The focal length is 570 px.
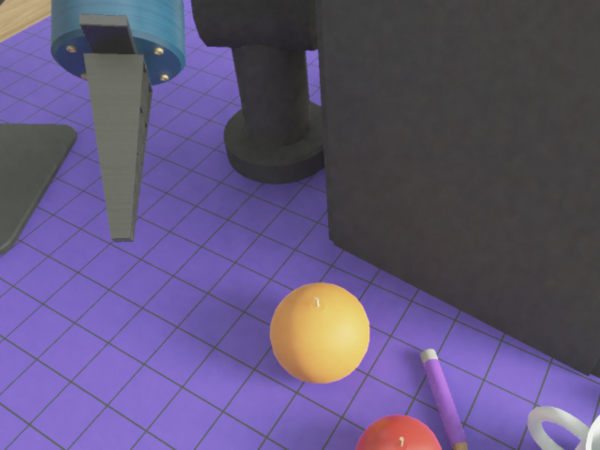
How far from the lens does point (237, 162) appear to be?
2.153 ft

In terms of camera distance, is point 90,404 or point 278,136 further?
point 278,136

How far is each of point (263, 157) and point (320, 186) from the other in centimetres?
7.1

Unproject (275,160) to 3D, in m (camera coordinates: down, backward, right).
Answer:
(-0.071, -0.633, -0.027)

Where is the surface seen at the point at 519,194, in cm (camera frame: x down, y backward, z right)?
(-2.2, -39.3, 15.5)

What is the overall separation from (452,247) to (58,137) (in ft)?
1.695

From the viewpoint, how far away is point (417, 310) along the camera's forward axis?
0.526 m

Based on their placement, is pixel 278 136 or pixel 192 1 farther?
pixel 278 136

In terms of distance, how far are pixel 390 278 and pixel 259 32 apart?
265 millimetres

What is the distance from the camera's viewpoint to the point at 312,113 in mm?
688

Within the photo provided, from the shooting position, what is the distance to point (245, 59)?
0.575 m

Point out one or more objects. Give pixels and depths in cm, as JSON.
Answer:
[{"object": "marker", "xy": [443, 400], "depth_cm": 45.0}]

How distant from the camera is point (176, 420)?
1.552 ft

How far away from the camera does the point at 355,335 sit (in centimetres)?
44.4

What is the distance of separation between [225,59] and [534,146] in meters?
0.590

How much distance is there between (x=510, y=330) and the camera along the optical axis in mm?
494

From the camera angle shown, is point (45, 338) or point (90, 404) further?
point (45, 338)

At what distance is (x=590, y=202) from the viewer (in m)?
0.360
